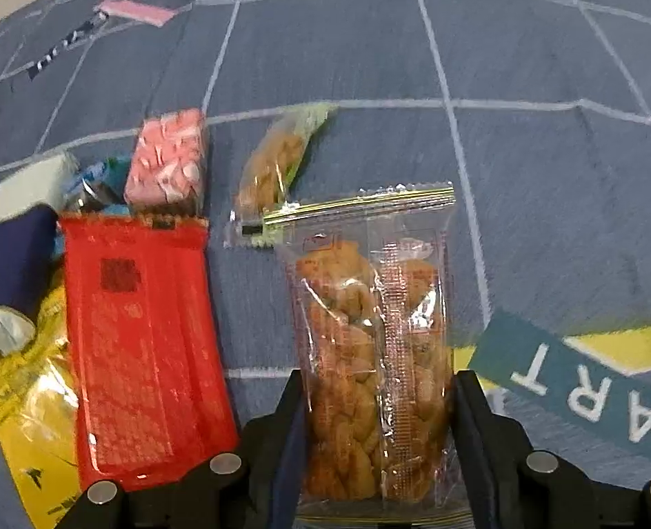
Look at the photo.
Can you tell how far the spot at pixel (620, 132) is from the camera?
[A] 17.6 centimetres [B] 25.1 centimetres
A
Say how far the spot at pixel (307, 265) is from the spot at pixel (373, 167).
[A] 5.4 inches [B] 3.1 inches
B
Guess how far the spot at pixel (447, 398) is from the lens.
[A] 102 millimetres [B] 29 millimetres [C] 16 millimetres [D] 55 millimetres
A
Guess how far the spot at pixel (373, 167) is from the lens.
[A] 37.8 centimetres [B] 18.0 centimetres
B
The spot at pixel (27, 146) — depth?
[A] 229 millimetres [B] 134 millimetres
A
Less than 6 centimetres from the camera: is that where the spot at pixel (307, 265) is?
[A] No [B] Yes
A
